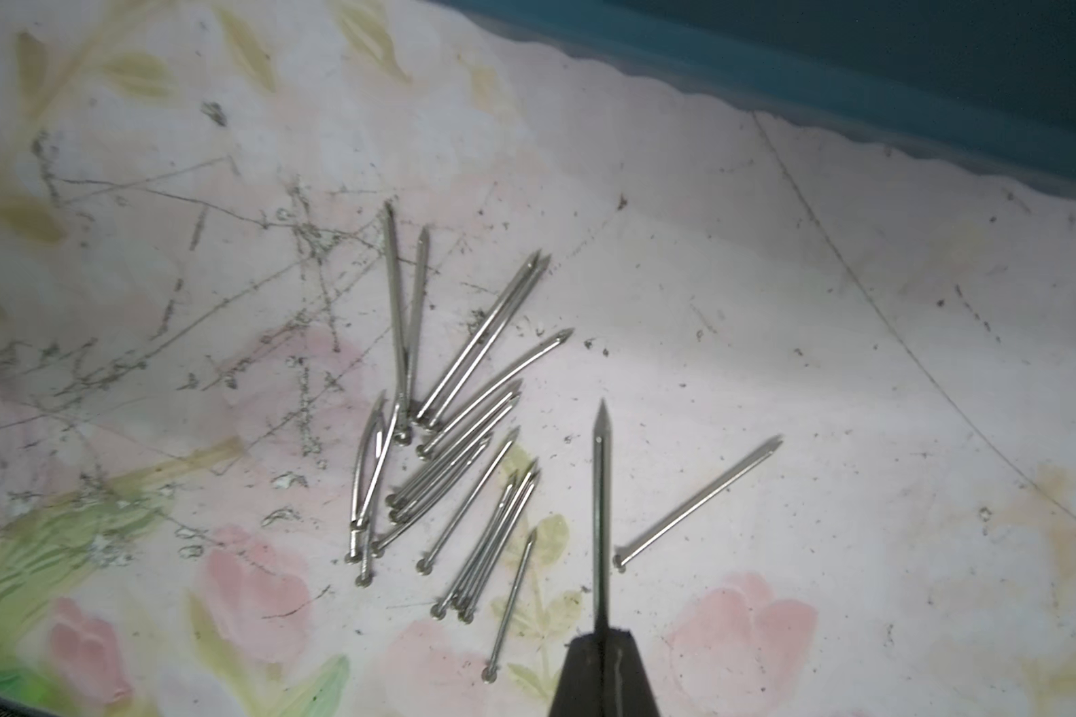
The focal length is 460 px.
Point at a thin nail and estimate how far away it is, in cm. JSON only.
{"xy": [768, 448], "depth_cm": 15.8}
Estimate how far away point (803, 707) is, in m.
0.187
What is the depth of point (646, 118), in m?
0.135
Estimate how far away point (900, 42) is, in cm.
11.7
